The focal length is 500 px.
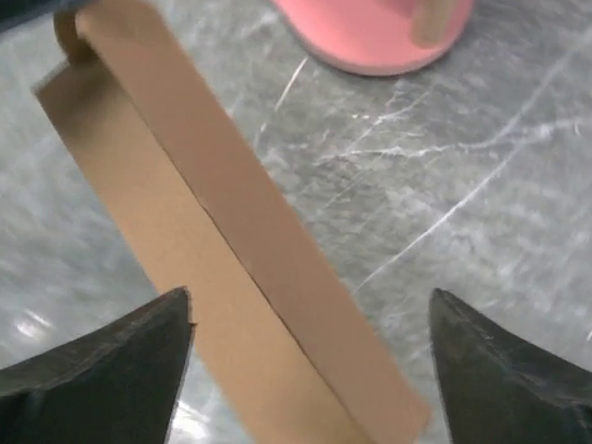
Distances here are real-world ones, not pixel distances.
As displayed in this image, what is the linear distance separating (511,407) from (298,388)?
0.154 meters

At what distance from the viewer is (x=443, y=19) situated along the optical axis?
41.2 cm

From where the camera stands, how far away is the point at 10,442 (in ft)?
0.222

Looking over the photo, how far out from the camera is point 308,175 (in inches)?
17.86

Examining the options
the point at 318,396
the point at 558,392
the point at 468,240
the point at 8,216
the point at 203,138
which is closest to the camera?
the point at 558,392

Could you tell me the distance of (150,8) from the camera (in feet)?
0.883

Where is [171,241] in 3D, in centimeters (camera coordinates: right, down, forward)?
(-6.1, 1.0, 25.2)

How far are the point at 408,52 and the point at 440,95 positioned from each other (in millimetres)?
52

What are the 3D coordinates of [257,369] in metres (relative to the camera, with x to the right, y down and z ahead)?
(-0.018, 0.069, 0.231)

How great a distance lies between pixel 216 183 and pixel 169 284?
0.188 ft

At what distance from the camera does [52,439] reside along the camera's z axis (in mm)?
77

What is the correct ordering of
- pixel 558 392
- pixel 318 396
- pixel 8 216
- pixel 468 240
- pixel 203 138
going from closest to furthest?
pixel 558 392, pixel 318 396, pixel 203 138, pixel 468 240, pixel 8 216

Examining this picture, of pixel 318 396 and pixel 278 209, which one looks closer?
pixel 318 396

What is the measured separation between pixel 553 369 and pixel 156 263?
20.6 cm

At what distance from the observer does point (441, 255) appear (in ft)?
1.404

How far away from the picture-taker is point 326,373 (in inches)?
8.21

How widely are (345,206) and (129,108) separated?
22.7 centimetres

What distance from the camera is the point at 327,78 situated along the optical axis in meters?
0.478

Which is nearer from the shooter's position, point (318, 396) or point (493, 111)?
point (318, 396)

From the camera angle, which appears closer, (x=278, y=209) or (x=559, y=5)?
(x=278, y=209)

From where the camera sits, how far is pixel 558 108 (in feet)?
1.502

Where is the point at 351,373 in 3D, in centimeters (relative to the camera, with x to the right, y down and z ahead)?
(2.5, 6.7, 21.6)

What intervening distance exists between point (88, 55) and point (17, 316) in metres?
0.267
